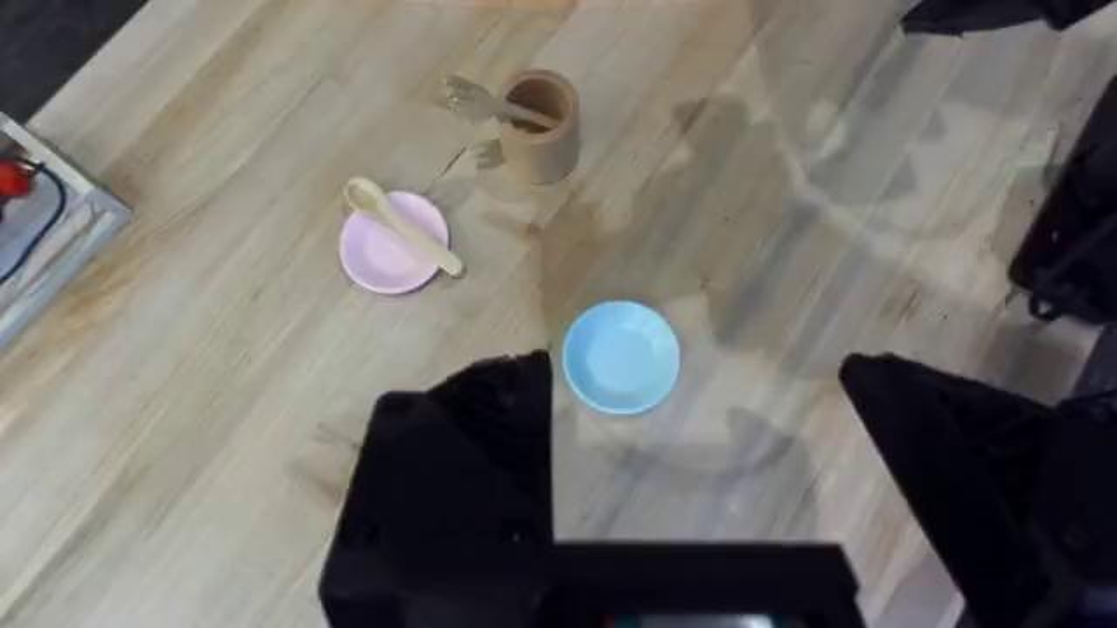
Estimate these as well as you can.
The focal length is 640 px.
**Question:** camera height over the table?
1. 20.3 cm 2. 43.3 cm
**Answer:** 2. 43.3 cm

